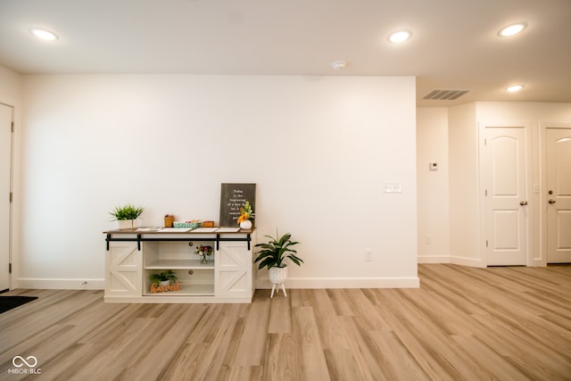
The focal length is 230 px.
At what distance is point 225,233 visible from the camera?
256cm

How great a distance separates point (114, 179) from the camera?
2.97 meters

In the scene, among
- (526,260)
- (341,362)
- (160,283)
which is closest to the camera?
(341,362)

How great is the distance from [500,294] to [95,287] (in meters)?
4.99

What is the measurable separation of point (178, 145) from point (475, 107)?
15.3 feet

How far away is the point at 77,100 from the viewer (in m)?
2.98

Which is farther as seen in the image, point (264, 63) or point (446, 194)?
point (446, 194)

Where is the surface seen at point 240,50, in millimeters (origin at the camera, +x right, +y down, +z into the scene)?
(-480, -1493, 2459)

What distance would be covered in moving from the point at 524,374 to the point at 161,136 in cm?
399

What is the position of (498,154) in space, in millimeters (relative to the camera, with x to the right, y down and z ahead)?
(3552, -596, 3852)

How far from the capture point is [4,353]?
1752mm

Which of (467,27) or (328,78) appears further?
(328,78)

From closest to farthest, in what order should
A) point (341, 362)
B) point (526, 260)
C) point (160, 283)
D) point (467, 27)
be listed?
point (341, 362) → point (467, 27) → point (160, 283) → point (526, 260)

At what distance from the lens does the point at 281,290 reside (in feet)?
9.48

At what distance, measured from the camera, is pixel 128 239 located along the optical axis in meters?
2.56

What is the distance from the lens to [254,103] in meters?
2.99

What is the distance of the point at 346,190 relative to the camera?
3.00 metres

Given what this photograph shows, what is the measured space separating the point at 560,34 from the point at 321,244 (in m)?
3.13

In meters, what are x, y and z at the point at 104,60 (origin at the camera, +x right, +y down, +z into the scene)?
(-2.07, -1.50, 2.65)

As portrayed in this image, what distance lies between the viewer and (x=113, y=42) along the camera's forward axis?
233 cm

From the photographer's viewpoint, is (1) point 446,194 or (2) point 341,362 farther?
(1) point 446,194

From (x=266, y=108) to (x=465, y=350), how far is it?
3063 millimetres

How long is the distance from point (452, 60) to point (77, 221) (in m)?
4.95
